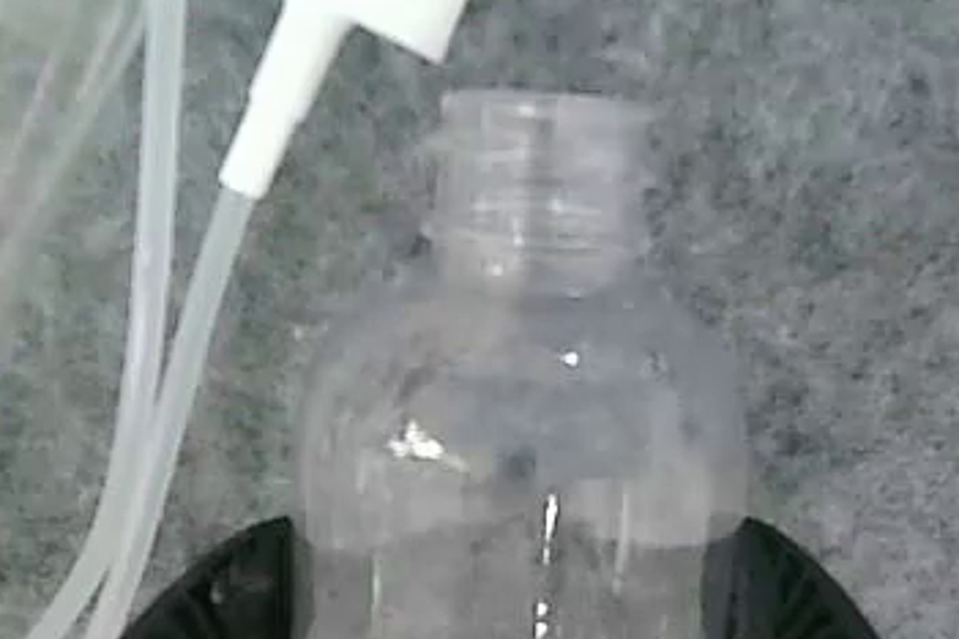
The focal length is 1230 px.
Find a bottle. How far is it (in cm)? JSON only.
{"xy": [525, 451], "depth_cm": 12.2}
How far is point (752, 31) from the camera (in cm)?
12.1
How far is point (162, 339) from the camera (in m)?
0.12
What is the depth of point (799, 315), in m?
0.13
